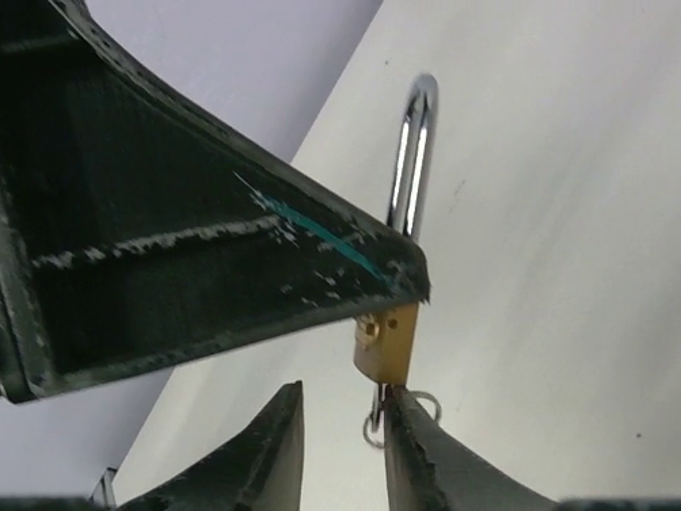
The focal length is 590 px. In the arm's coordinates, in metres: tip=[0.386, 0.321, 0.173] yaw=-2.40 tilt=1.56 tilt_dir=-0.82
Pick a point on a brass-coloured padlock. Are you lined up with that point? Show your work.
Brass-coloured padlock: pixel (385, 331)
Going straight down, the gripper lands at: (342, 393)
Offset right in the image ≈ 0.021 m
Offset up in the image ≈ 0.005 m
Image right, in the arm's axes = (cos(yaw), sin(yaw)) = (cos(-2.40), sin(-2.40)) = (-0.737, -0.675)
Image up, in the arm's axes = (-sin(yaw), cos(yaw)) = (0.675, -0.737)
Move = offset right × image right + offset up × image up = 0.021 × (-0.737, -0.675) + 0.005 × (0.675, -0.737) = (-0.012, -0.018) m
Goal = tip + move = (0.386, 0.321) + (-0.012, -0.018) = (0.374, 0.303) m
Length of the move = √((-0.012)² + (-0.018)²) = 0.022 m
Lined up (within 0.02 m)? 0.022 ≥ 0.02, so no
